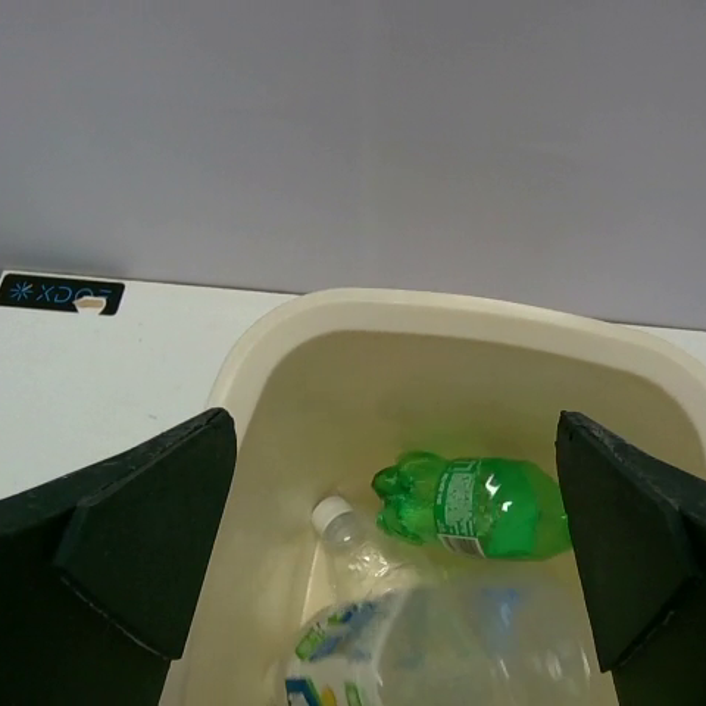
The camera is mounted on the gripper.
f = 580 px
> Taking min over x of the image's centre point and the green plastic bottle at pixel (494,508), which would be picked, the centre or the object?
the centre
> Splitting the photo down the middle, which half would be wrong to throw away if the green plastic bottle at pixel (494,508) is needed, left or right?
right
